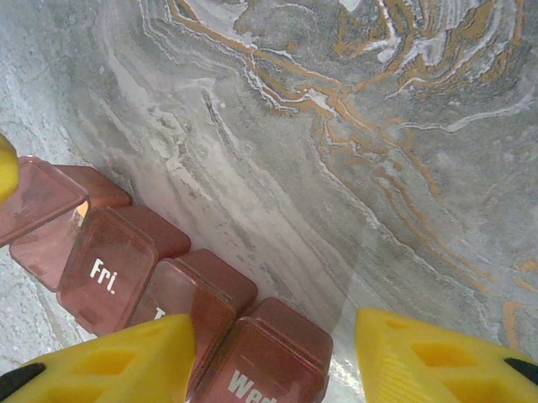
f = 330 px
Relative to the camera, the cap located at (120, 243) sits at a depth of 9.9 cm.
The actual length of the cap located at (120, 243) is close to 4.2 cm.
